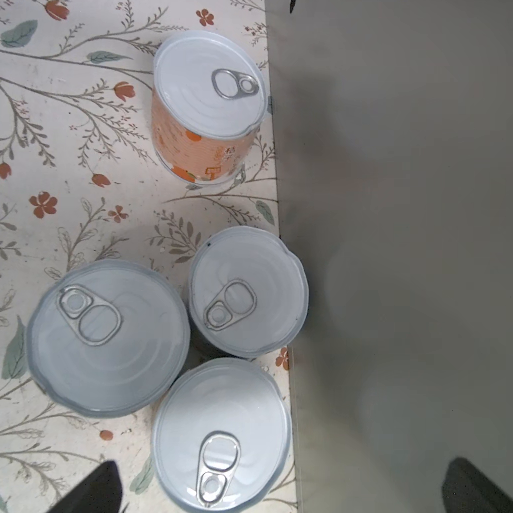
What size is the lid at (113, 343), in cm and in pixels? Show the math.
Actual size: about 7.4 cm
Opposite edges: (55, 285), (162, 393)
Size in the image = sqrt((162 - 55)^2 + (393 - 285)^2) = 152 px
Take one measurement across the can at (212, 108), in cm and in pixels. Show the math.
Actual size: about 7.6 cm
Opposite edges: (151, 105), (267, 111)
Size in the image = sqrt((267 - 151)^2 + (111 - 105)^2) = 116 px
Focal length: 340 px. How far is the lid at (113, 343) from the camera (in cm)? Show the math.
Distance from the camera = focal length * actual size / size in the image = 340 * 7.4 / 152 = 16.6 cm
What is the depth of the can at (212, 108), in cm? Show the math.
Distance from the camera = focal length * actual size / size in the image = 340 * 7.6 / 116 = 22.3 cm
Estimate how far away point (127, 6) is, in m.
0.280
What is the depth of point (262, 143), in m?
0.299
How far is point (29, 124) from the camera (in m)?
0.235
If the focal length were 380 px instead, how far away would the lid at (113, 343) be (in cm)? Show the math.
Distance from the camera = focal length * actual size / size in the image = 380 * 7.4 / 152 = 18.5 cm
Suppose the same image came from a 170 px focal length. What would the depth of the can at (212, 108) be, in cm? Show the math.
Distance from the camera = focal length * actual size / size in the image = 170 * 7.6 / 116 = 11.1 cm
